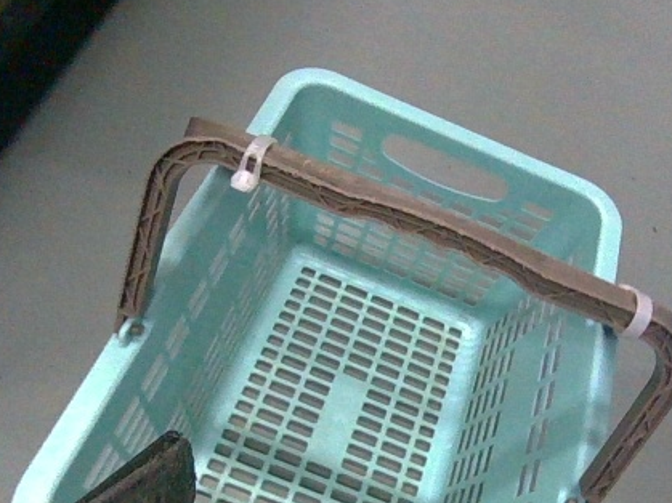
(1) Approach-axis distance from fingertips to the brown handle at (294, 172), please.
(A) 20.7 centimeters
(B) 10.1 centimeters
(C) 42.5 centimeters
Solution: (A) 20.7 centimeters
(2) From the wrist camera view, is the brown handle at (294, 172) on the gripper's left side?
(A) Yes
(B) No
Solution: (A) Yes
